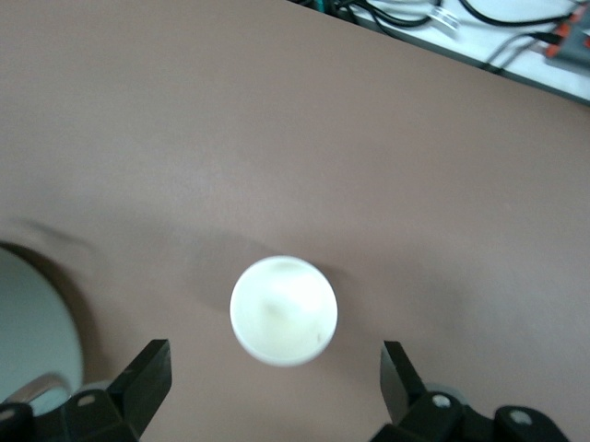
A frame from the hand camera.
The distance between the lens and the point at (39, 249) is 14 inches.
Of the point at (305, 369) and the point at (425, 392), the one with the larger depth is the point at (305, 369).
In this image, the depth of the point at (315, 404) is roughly 13 inches.
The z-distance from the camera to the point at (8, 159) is 14 inches.
